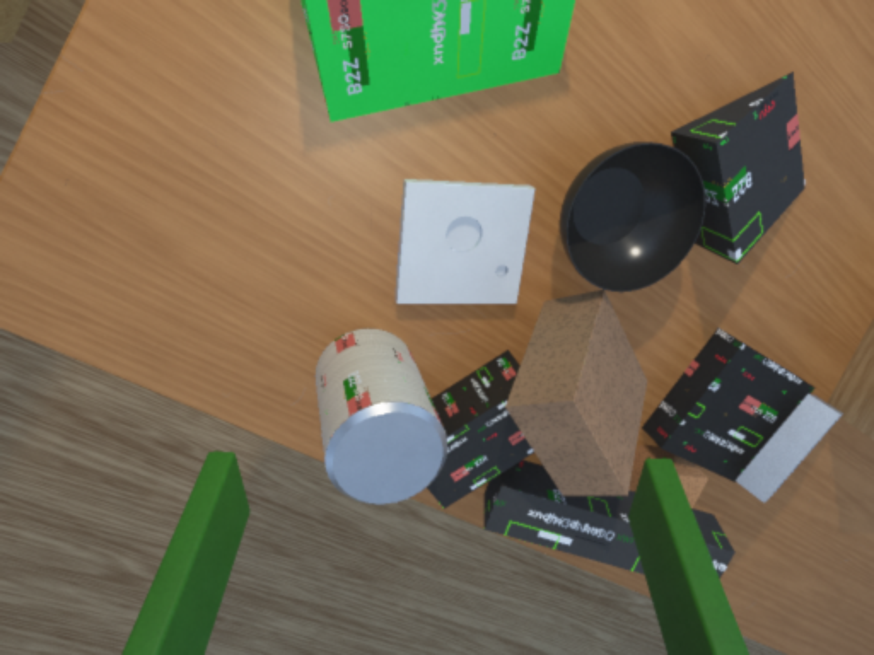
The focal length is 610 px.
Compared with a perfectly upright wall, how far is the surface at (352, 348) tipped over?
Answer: Around 0 degrees
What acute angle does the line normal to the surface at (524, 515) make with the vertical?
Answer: Around 18 degrees
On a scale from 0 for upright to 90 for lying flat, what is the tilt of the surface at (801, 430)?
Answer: Around 33 degrees
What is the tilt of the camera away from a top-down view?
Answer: Around 28 degrees
